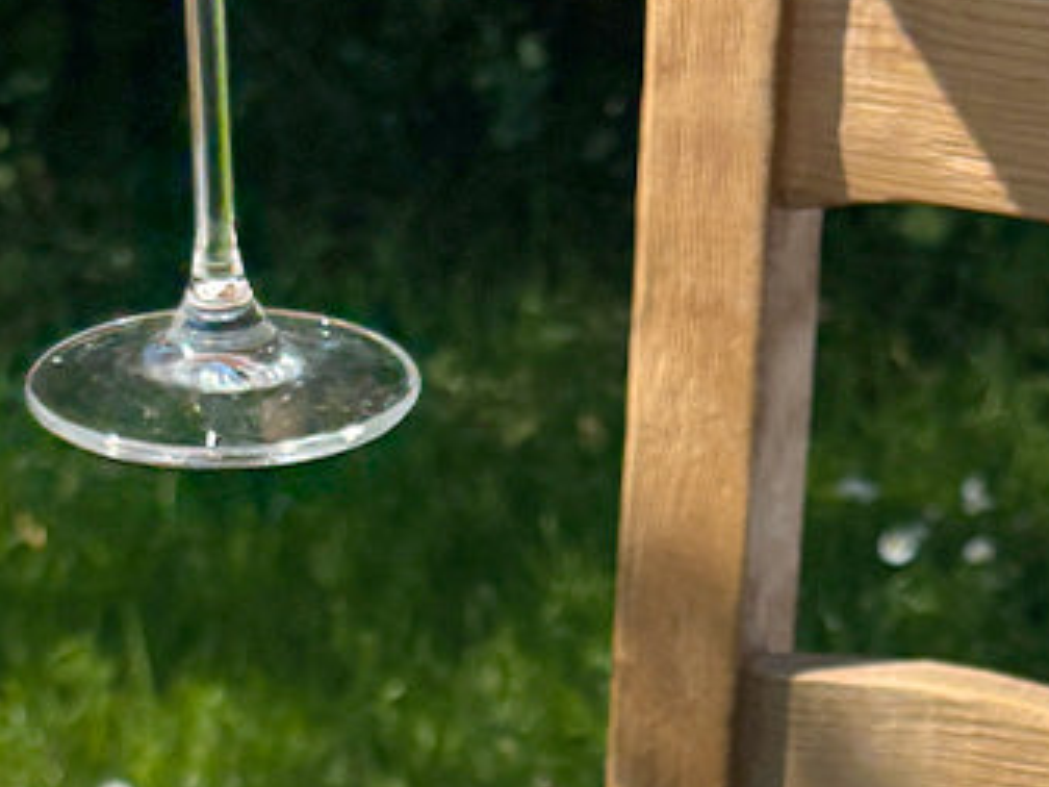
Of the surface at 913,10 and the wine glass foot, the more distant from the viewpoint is the surface at 913,10.
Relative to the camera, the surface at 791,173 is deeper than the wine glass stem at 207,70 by 0.268 metres.
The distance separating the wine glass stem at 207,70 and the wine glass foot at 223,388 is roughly 0.056 metres.
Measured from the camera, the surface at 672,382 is 1.233 metres away.
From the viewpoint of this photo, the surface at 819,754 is 1.252 metres away.
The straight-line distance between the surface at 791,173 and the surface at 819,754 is 0.132 metres.
